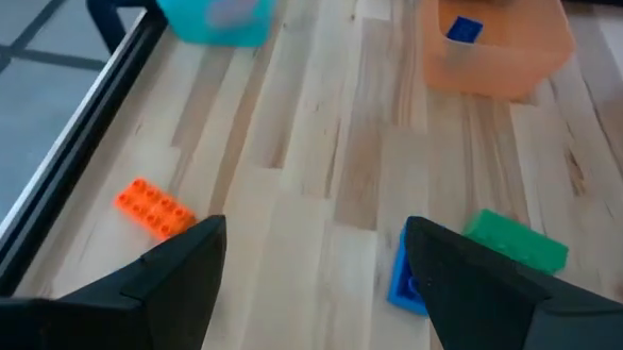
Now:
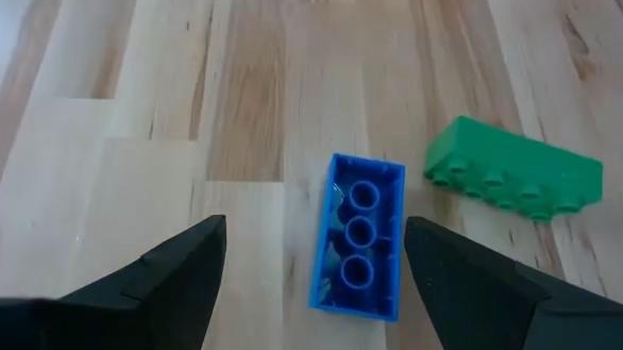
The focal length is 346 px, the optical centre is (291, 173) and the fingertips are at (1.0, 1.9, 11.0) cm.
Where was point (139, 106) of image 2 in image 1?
[296, 175]
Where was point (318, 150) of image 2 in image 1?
[398, 217]
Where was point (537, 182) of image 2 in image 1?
[527, 253]
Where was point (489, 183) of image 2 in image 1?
[500, 249]
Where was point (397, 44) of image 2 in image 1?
[451, 156]
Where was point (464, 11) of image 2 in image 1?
[497, 137]
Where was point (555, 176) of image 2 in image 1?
[538, 251]
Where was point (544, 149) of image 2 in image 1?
[534, 235]
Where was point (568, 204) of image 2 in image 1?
[544, 268]
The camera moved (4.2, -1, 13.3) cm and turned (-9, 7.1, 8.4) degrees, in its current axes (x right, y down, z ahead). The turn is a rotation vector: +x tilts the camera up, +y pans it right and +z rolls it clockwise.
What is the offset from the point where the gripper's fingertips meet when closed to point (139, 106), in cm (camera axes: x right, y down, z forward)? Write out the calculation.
Match in image 1: (296, 175)
Lens distortion: small
With the camera's turn undone = (296, 175) rotated by (9, -7.1, -8.4) degrees = (249, 123)
Shift in x = 249 − 139 = 110 px
Pixels from centre = 249 − 291 = -42 px
Depth = (focal length × move right − pixels from centre × move ahead) / shift = (346 × 4.2 − (-42) × 13.3) / 110 = (1453.2 − (-558.6)) / 110 = 2011.8 / 110 = 18.3 cm
Right of the camera = (x − centre x) × depth / focal length = (139 − 291) × 18.3 / 346 = -8.0 cm
Down from the camera = (y − centre y) × depth / focal length = (106 − 173) × 18.3 / 346 = -3.5 cm
Offset = (right, down, depth) − fingertips = (-8.0, -3.5, 18.3) − (1.0, 1.9, 11.0) = (-9.0, -5.4, 7.3) cm
Between the fingers? no
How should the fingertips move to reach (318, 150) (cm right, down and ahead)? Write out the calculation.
Match in image 1: (398, 217)
Lens distortion: small
With the camera's turn undone = (398, 217) rotated by (9, -7.1, -8.4) degrees = (353, 150)
Shift in x = 353 − 318 = 35 px
Pixels from centre = 353 − 291 = 62 px
Depth = (focal length × move right − pixels from centre × move ahead) / shift = (346 × 4.2 − 62 × 13.3) / 35 = (1453.2 − 824.6) / 35 = 628.6 / 35 = 18.0 cm
Right of the camera = (x − centre x) × depth / focal length = (318 − 291) × 18.0 / 346 = 1.4 cm
Down from the camera = (y − centre y) × depth / focal length = (150 − 173) × 18.0 / 346 = -1.2 cm
Offset = (right, down, depth) − fingertips = (1.4, -1.2, 18.0) − (1.0, 1.9, 11.0) = (0.4, -3.1, 7.0) cm
Between the fingers? no
